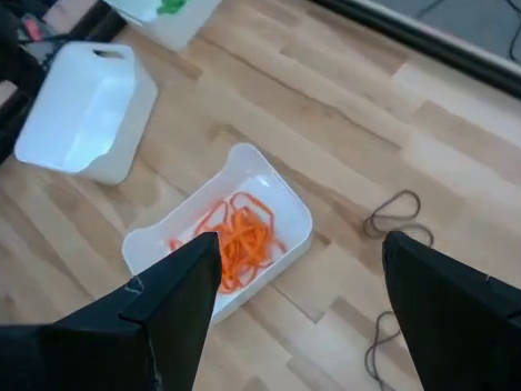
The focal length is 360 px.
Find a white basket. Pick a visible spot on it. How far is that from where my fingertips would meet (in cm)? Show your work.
Where the fingertips would meet: pixel (308, 251), depth ≈ 10.9 cm
White basket: pixel (89, 117), depth ≈ 59.1 cm
Forward = object depth - fingertip depth = 59.1 - 10.9 = 48.2 cm
Right of the fingertips ≈ -31.3 cm
Down from the fingertips ≈ -13.8 cm
Total distance = √(forward² + right² + down²) = √(48.2² + (-31.3)² + (-13.8)²) = 59.1 cm
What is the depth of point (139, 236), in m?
0.426
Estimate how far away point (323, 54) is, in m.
0.520
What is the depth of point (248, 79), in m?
0.539
